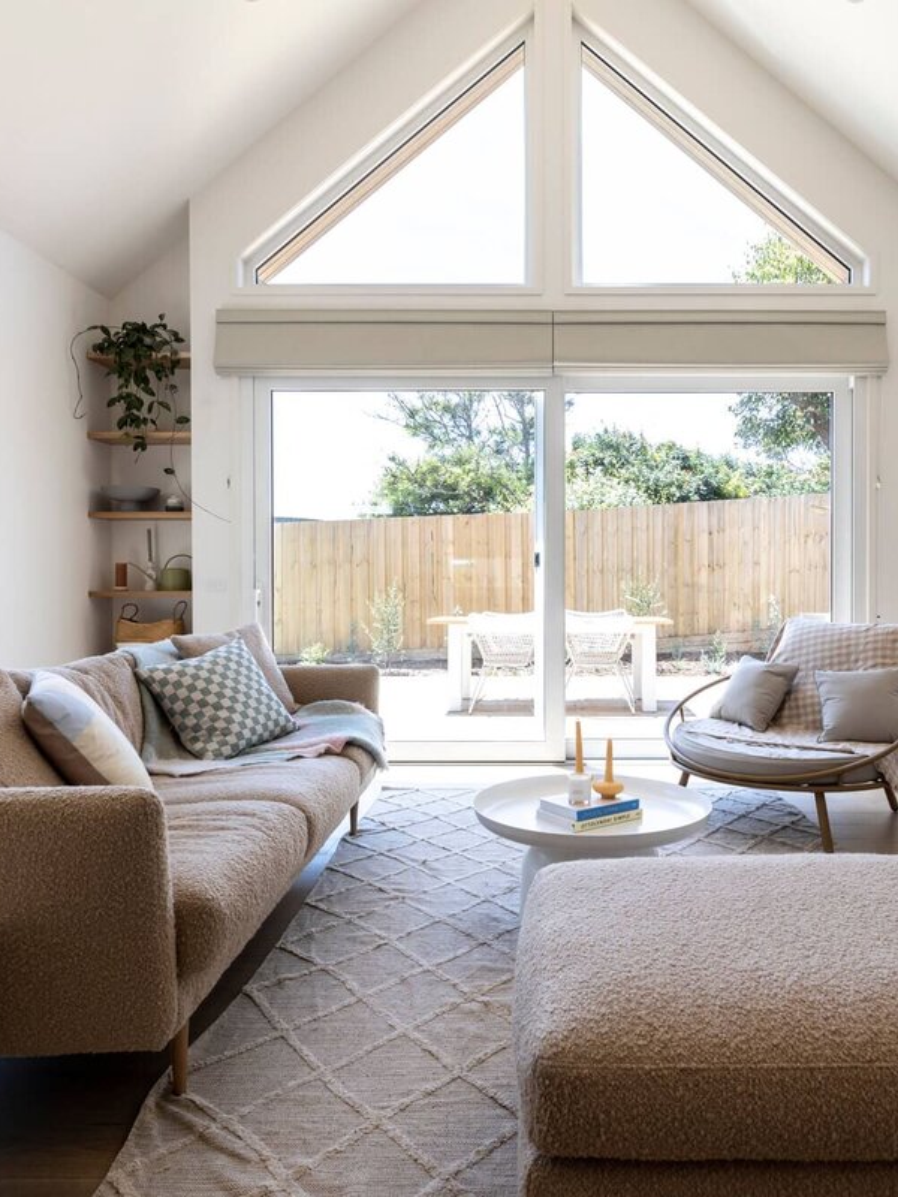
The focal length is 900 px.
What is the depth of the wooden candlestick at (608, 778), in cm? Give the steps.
Edges: (605, 740), (618, 797)
Actual size ≈ 16.9 cm
Size in the image = √((618 − 605)² + (797 − 740)²) = 58 px
Distance from the camera = focal length × actual size / size in the image = 900 × 16.9 / 58 = 262.2 cm
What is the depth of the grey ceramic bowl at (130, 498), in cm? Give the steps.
Edges: (100, 498), (158, 498)
Actual size ≈ 30.5 cm
Size in the image = 158 − 100 = 58 px
Distance from the camera = focal length × actual size / size in the image = 900 × 30.5 / 58 = 473.3 cm
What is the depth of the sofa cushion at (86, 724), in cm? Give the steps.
Edges: (36, 672), (129, 787)
Actual size ≈ 34.4 cm
Size in the image = √((129 − 36)² + (787 − 672)²) = 148 px
Distance from the camera = focal length × actual size / size in the image = 900 × 34.4 / 148 = 209.2 cm
